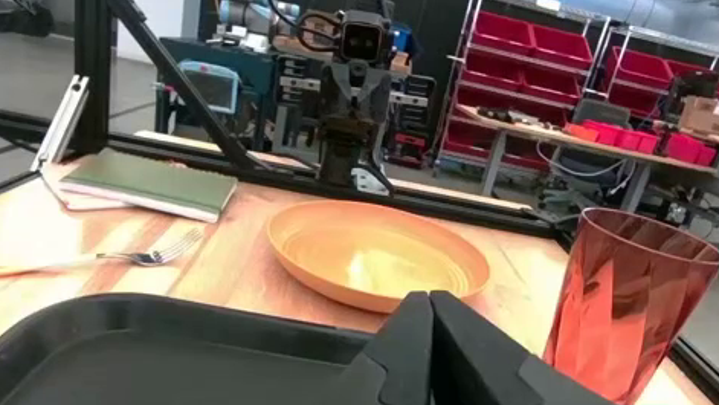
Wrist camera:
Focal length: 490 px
Query: Nudging the cup sideways with fingers on its right side in the camera's view: away from the gripper or toward the gripper?
a. away from the gripper
b. toward the gripper
Result: b
Query: If I widen the canvas only on the side opposite where the cup lies relative to the gripper, do I extend the right or left edge?
a. left
b. right
Result: a
